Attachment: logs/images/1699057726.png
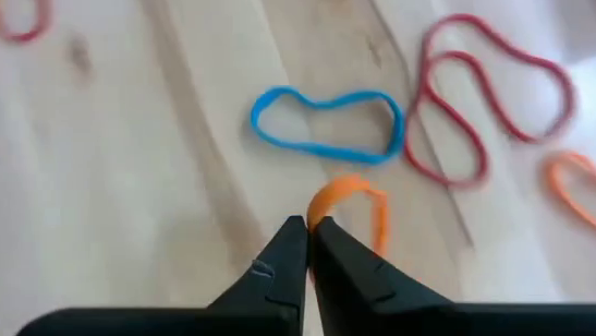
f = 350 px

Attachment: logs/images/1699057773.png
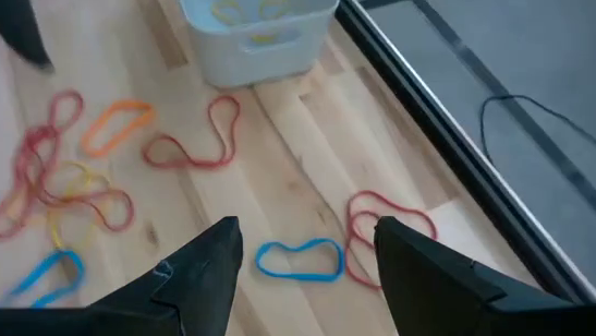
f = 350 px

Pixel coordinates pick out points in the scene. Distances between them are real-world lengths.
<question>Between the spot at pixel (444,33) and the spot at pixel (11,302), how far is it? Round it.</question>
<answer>74 inches.</answer>
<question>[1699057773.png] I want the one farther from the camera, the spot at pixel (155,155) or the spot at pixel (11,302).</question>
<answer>The spot at pixel (155,155).</answer>
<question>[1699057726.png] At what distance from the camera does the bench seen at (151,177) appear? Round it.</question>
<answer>6 inches.</answer>
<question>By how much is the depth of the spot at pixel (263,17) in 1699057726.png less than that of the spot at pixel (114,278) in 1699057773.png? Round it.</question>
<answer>4 inches.</answer>
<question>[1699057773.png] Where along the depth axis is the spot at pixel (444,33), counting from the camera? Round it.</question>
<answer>68 inches.</answer>
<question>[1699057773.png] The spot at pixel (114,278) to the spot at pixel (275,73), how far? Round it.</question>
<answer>9 inches.</answer>
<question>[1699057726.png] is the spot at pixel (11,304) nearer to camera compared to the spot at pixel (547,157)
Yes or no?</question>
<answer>Yes.</answer>
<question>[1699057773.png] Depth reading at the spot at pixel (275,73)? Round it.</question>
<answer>14 inches.</answer>
